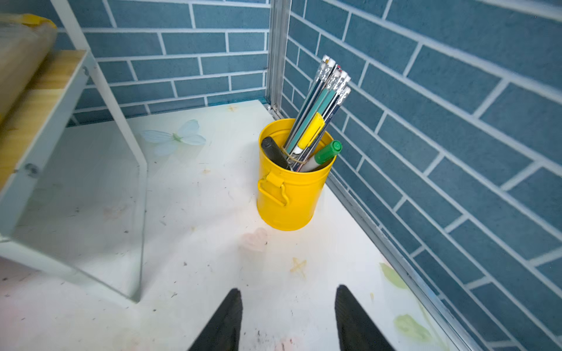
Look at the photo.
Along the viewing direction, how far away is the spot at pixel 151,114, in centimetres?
44.6 centimetres
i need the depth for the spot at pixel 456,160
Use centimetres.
24.1 centimetres
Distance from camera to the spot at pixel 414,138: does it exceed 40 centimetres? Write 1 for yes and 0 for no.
0
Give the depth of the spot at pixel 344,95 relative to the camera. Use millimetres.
222 millimetres
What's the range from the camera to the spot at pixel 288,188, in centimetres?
22.4 centimetres
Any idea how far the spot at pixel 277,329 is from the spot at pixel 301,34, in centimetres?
49.4 centimetres
